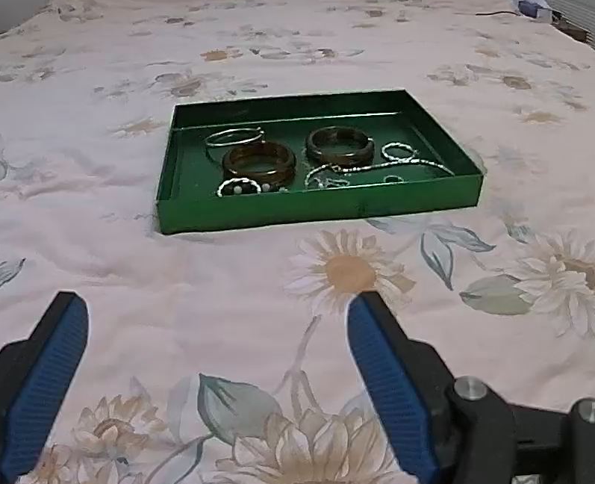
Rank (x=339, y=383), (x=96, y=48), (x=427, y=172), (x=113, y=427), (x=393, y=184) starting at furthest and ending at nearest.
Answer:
(x=96, y=48) > (x=427, y=172) > (x=393, y=184) > (x=339, y=383) > (x=113, y=427)

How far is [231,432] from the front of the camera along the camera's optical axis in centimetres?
24.6

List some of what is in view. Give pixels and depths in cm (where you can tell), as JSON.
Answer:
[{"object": "flowered bedspread", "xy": [151, 269], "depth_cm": 35.1}, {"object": "shallow green tray", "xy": [319, 205], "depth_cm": 39.1}, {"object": "thin silver bangle", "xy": [233, 136]}]

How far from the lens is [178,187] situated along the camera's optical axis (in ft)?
1.455

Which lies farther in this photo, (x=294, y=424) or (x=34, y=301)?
(x=34, y=301)

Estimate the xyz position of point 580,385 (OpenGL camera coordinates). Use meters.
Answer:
(0.194, -0.102, -0.259)

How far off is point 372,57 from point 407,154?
38.8cm

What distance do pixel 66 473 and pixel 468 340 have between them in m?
0.264

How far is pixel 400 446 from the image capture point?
8.6cm

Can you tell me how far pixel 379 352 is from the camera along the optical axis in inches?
4.14

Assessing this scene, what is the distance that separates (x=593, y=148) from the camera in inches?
20.17

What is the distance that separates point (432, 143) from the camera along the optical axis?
500mm

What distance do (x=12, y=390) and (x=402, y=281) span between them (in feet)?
0.992

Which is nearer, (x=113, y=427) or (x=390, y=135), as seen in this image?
(x=113, y=427)

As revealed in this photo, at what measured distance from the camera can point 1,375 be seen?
74 millimetres

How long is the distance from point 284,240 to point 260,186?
8.2cm

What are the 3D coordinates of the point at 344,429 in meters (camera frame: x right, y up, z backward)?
(0.029, -0.106, -0.246)

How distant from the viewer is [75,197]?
427 millimetres
